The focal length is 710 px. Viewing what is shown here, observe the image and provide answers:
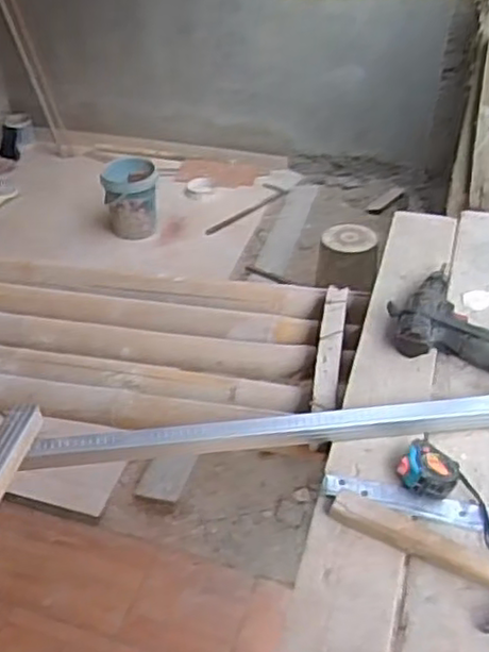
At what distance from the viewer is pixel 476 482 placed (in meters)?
0.889

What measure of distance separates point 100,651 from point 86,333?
1.457 meters

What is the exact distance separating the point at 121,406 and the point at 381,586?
0.513m

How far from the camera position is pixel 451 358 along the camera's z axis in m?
1.067

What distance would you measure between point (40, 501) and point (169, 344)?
177.7 centimetres

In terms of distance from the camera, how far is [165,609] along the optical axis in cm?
231.1

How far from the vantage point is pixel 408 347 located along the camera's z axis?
106.6 cm

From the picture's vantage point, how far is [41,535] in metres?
2.661

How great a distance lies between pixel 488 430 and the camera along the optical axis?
0.976 meters

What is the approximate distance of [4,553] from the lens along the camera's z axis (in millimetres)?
2621

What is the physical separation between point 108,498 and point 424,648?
2.116 m

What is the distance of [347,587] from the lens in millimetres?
785

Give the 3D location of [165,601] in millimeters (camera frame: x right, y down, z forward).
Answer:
(-269, 939, 2338)

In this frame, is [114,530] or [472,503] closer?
[472,503]

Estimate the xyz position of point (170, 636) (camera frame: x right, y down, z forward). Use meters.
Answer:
(-0.241, 1.014, 2.232)

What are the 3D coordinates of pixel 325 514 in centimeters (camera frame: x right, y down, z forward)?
(9.9, 23.0, 85.7)

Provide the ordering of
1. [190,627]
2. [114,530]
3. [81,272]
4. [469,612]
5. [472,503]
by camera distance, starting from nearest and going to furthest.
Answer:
[469,612] < [472,503] < [81,272] < [190,627] < [114,530]

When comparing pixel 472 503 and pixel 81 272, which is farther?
pixel 81 272

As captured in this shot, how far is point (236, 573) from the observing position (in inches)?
94.84

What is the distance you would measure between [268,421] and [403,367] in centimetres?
23.4

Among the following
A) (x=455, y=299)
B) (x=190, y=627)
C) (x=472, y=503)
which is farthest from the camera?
(x=190, y=627)

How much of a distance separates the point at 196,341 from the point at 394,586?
58.3cm

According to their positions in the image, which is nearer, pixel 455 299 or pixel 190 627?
pixel 455 299
